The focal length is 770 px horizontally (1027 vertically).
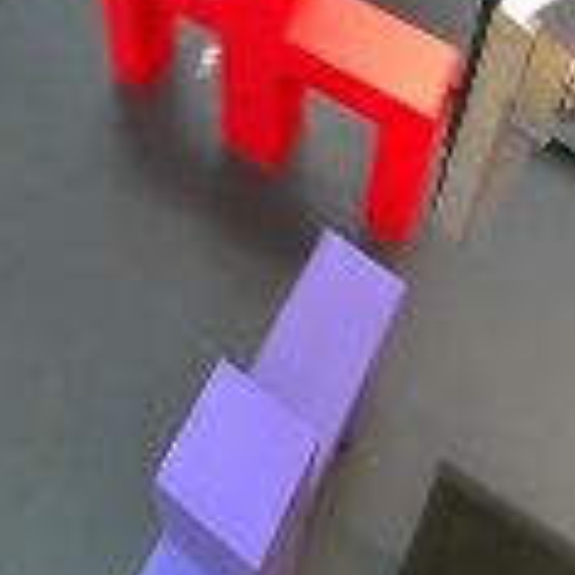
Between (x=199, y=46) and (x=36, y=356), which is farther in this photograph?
(x=199, y=46)

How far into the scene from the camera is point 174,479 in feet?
0.635

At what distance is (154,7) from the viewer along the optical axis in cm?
34.7

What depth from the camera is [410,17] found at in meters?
0.371

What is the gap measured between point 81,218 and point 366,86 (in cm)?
13.6

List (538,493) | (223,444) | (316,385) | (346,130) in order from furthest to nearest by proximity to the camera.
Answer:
(346,130)
(538,493)
(316,385)
(223,444)

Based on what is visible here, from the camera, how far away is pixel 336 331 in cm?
24.9

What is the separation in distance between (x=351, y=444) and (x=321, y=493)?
0.018m

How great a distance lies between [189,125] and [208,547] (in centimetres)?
19.6

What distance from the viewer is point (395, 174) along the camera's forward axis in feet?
1.031

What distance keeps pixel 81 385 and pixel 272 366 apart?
103 millimetres

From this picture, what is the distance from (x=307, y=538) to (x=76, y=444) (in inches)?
3.62

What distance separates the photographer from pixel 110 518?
291 millimetres

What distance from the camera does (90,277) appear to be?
1.077 feet

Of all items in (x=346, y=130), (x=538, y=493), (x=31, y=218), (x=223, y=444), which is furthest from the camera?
(x=346, y=130)

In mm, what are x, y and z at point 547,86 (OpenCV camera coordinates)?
(39, -23, 115)

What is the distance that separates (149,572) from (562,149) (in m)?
0.248

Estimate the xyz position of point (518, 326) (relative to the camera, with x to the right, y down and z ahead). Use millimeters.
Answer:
(96, 12, 330)

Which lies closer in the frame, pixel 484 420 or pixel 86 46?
pixel 484 420

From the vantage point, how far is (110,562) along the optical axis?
0.285 m

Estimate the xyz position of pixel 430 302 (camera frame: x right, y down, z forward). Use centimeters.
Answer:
(6.0, 0.4, 33.2)

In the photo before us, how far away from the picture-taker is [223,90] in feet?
1.105

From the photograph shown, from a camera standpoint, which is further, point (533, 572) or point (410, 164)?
point (410, 164)
